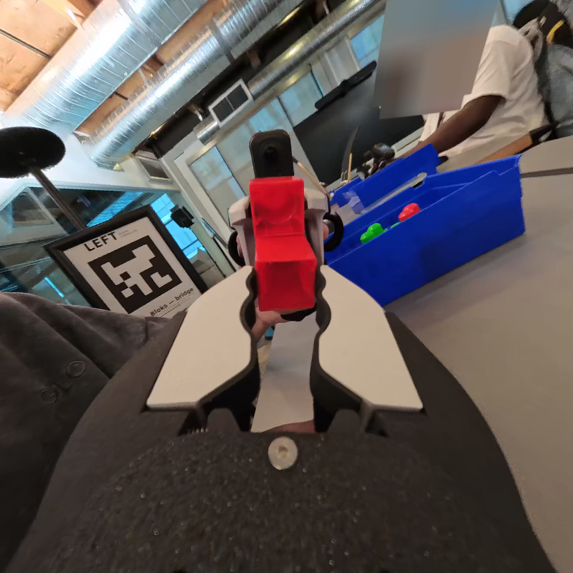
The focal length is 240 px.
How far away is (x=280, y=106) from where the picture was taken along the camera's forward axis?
14.381ft

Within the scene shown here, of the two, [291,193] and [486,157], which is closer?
[291,193]

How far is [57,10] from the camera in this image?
74.93 inches

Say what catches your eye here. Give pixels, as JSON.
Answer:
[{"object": "green block", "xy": [373, 232]}, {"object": "small red block", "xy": [409, 212]}]

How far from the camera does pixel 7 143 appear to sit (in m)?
1.161

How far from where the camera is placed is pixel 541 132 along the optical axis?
0.866m

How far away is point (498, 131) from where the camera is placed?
954mm

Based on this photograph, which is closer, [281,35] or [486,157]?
[486,157]

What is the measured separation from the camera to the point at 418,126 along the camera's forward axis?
132.12 inches

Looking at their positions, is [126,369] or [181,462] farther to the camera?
[126,369]

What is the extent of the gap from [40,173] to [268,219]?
6.202 ft

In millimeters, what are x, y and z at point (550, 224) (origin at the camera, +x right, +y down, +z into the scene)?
(347, -81, 316)

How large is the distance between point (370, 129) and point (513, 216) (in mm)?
3832

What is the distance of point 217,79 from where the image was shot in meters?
3.601

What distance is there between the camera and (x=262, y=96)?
405.4 cm

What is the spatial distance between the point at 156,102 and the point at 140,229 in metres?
3.165

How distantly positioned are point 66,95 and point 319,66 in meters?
3.712

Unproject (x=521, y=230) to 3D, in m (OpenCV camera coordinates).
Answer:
(0.317, -0.075, 0.325)
